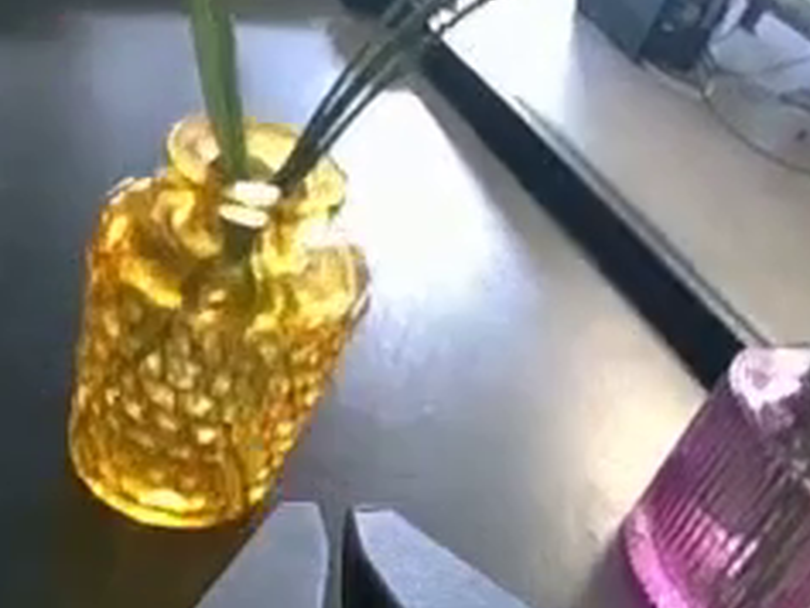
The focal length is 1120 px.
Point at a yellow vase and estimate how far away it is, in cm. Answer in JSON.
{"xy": [230, 278], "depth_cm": 25.9}
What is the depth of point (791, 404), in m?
0.303
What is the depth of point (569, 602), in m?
0.325
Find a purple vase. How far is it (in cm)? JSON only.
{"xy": [770, 500], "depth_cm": 29.7}
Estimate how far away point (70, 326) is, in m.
0.360
